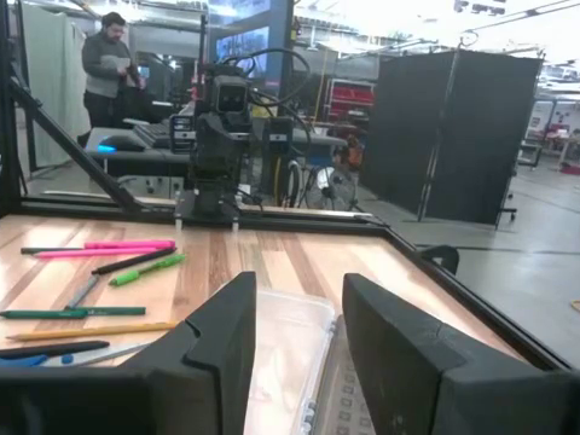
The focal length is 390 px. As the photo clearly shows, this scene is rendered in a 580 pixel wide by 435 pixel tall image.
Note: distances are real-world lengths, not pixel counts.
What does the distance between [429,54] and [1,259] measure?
14.341ft

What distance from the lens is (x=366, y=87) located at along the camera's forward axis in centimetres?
500.5

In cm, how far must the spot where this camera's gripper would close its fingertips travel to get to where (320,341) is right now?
32.1

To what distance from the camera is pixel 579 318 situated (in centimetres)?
264.2

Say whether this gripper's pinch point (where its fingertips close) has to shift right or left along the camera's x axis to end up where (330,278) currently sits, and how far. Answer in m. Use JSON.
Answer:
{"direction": "right", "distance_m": 0.058}

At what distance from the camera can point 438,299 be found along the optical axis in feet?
1.947

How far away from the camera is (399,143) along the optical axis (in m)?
4.551

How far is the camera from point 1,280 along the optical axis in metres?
0.458

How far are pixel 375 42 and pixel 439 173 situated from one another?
200.7cm

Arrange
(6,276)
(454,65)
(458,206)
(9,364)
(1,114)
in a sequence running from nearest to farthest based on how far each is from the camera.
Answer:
(9,364)
(6,276)
(1,114)
(454,65)
(458,206)

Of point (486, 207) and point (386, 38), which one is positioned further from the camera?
point (386, 38)

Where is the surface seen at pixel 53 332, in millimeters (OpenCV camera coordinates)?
(-236, 115, 373)

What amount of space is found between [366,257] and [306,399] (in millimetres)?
405

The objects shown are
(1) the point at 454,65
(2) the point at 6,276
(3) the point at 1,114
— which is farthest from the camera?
(1) the point at 454,65

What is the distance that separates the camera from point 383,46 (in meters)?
5.059

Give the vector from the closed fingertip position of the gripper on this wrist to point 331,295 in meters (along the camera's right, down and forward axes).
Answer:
(0.054, 0.090, 0.443)

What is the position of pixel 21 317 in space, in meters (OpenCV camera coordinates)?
(-0.286, 0.106, 0.395)

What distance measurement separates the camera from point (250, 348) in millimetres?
91

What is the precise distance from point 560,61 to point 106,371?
640.4 cm

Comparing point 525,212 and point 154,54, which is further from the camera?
point 525,212

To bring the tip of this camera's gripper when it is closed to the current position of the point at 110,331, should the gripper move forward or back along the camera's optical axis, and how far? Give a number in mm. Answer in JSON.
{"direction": "forward", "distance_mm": 285}

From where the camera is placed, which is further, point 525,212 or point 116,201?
point 525,212

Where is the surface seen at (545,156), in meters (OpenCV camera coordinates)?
(3.550, -0.850, 5.682)

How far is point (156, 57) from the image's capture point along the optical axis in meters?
4.212

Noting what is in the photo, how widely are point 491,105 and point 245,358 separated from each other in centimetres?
451.7

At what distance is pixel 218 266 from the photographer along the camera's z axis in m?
0.590

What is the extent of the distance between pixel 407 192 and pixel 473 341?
4.572m
